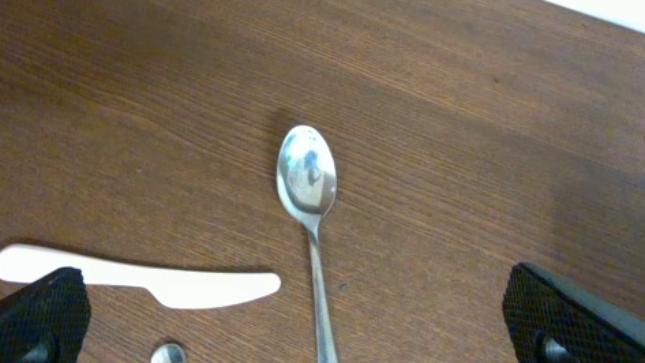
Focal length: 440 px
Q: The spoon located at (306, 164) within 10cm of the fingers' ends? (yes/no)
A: no
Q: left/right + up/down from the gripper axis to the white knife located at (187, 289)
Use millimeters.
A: 70mm left, 137mm down
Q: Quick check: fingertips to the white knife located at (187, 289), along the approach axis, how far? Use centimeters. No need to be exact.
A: approximately 13cm
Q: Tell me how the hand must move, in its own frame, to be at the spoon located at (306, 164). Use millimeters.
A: 4mm right, 76mm down, 186mm forward
